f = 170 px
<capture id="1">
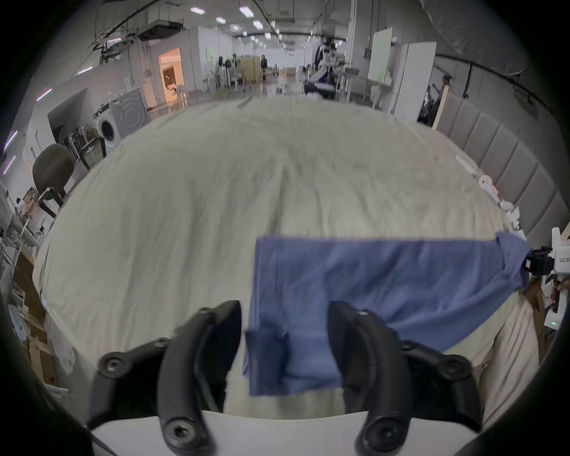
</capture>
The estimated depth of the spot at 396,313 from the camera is 12.8 centimeters.
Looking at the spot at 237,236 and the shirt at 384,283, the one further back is the spot at 237,236.
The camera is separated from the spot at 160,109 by 356.7 centimeters.
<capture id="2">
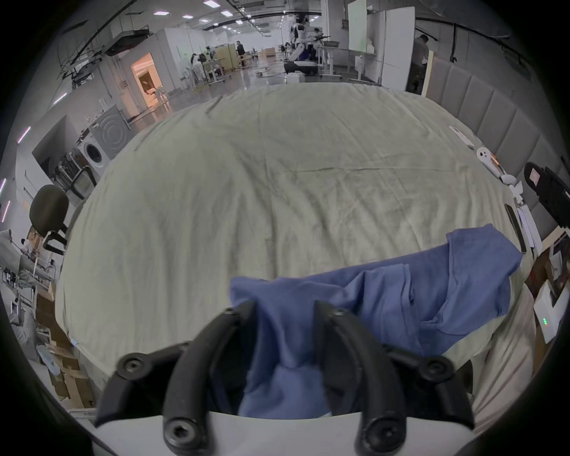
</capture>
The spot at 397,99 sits 52.9 centimeters from the camera.
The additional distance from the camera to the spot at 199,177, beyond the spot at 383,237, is 9.9 centimeters.
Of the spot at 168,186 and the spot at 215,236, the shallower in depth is the spot at 215,236.
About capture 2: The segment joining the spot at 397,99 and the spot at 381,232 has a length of 80.4 centimeters.
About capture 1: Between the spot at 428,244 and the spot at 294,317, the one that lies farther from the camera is the spot at 428,244.
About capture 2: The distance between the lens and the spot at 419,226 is 21.1 centimeters.
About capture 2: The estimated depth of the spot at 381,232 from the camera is 21.3 centimeters.
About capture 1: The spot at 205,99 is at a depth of 345.5 centimeters.
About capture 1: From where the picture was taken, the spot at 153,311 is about 13.0 centimeters away.
